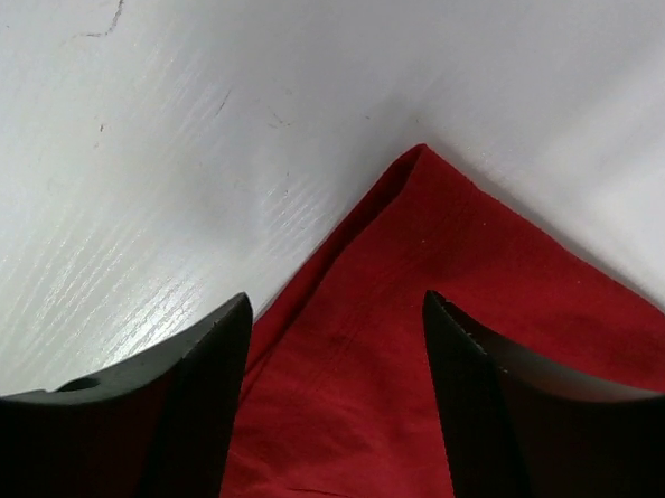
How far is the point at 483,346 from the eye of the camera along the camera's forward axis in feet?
0.313

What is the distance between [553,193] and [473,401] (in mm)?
87

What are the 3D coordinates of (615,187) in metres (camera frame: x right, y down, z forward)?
(0.097, -0.021, 0.146)

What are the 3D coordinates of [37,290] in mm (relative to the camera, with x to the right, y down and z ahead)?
(-123, 17, 183)

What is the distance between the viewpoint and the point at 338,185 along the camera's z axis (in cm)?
15.2

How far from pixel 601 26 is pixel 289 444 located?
8.08 inches

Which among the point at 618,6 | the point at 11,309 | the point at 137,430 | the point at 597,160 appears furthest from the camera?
the point at 11,309

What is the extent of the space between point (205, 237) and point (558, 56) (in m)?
0.133

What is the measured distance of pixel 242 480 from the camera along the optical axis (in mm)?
215

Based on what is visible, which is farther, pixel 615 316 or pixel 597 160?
pixel 615 316

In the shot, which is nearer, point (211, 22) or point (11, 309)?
point (211, 22)

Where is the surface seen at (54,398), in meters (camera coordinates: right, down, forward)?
(-0.040, 0.021, 0.063)

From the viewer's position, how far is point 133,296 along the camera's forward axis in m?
0.182

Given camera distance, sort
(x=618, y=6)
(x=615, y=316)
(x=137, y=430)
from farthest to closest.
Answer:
(x=615, y=316)
(x=618, y=6)
(x=137, y=430)

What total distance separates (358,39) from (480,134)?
0.049 meters

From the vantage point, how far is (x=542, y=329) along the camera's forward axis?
0.569ft

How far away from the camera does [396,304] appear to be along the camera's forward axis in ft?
0.564

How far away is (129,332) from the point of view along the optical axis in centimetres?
19.2

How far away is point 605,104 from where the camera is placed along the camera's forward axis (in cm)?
13.4

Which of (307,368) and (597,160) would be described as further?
(307,368)

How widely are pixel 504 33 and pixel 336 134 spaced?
58 mm

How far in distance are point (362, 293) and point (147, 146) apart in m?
0.094

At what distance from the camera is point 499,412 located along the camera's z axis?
0.264 ft
